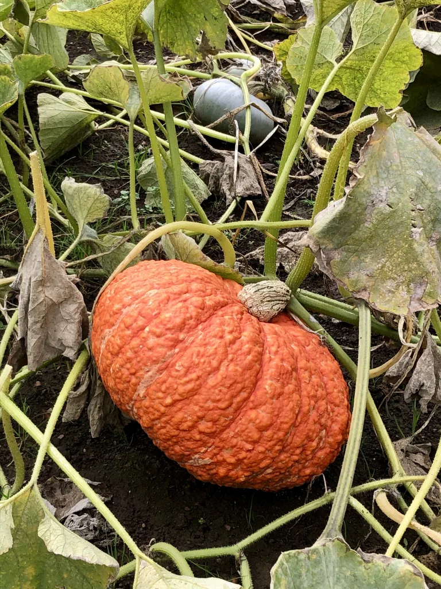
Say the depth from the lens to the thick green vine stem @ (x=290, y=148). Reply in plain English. 135.1 cm, roughly.
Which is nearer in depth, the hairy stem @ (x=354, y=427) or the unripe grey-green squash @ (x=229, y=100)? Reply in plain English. Pretty sure it's the hairy stem.
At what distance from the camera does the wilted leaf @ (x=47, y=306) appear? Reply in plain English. It's roughly 121.8 cm from the lens.
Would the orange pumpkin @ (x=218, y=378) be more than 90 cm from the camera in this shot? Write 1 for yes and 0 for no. 1
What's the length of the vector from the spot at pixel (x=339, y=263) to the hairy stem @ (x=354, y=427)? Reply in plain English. ~19.0 cm
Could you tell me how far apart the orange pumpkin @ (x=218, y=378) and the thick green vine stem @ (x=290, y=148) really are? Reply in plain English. They're about 38.3 cm apart.
